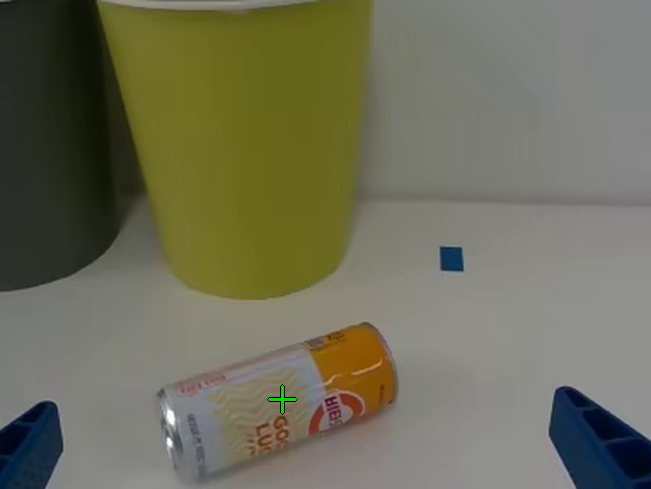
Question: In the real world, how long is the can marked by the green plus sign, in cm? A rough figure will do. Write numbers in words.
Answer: thirteen centimetres

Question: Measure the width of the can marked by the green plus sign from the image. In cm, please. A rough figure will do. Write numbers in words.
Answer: five centimetres

